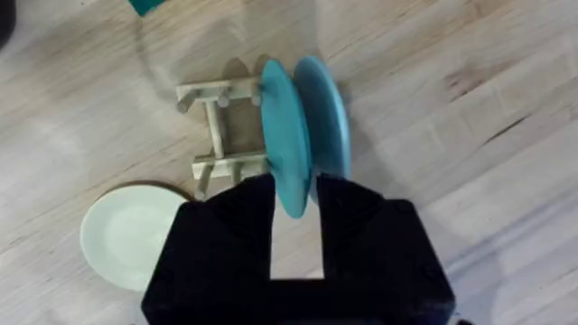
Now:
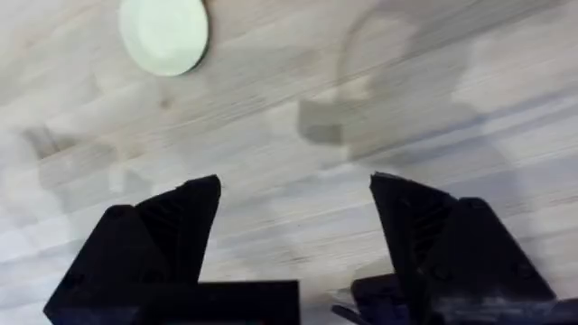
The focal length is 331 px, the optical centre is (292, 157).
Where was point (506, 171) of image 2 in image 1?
[512, 272]
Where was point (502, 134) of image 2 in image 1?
[506, 247]
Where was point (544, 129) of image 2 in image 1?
[536, 235]
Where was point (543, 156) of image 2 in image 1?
[537, 254]
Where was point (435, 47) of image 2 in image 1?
[444, 194]
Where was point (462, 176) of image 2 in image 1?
[480, 287]
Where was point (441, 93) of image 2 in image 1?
[454, 229]
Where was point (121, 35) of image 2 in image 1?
[81, 260]
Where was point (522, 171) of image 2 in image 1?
[524, 269]
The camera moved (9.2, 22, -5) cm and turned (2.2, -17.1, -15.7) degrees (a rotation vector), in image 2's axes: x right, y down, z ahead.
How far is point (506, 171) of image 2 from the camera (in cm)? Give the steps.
Match in image 1: (512, 272)
Lens distortion: small
With the camera's turn undone = (512, 272) rotated by (-2.2, 17.1, 15.7) degrees = (641, 412)
Disparity in y = 412 - 171 = 241 px
Pixels from centre = 412 - 157 = 255 px
Depth = (focal length * move down - pixels from centre * move ahead) / disparity = (331 * 22 - 255 * (-5)) / 241 = (7282 - (-1275)) / 241 = 8557 / 241 = 35.5 cm
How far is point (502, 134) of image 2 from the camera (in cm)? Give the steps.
Match in image 1: (506, 247)
Lens distortion: small
With the camera's turn undone = (506, 247) rotated by (-2.2, 17.1, 15.7) degrees = (640, 377)
Disparity in y = 377 - 134 = 243 px
Pixels from centre = 377 - 157 = 220 px
Depth = (focal length * move down - pixels from centre * move ahead) / disparity = (331 * 22 - 220 * (-5)) / 243 = (7282 - (-1100)) / 243 = 8382 / 243 = 34.5 cm
